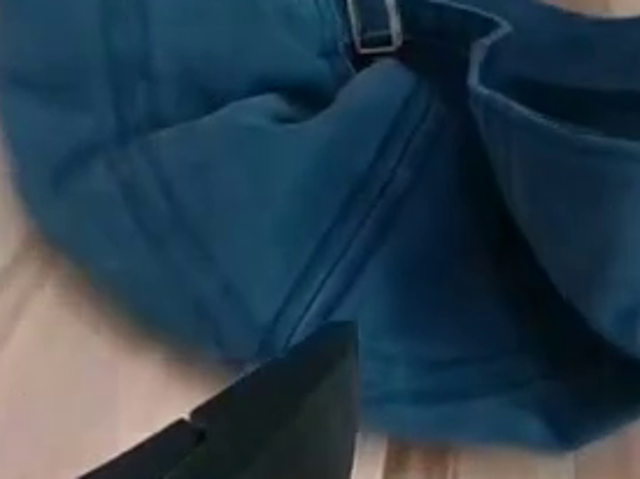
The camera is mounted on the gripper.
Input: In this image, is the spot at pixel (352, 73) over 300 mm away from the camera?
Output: no
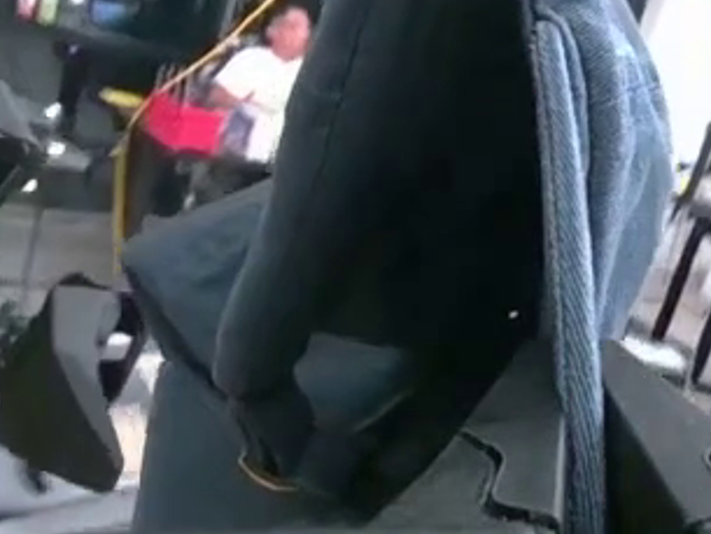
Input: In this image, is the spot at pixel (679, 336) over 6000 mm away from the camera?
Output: no
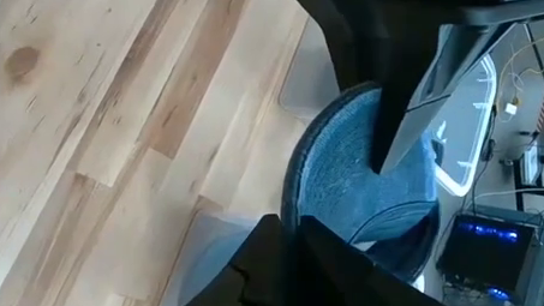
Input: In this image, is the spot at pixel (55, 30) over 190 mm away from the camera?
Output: yes
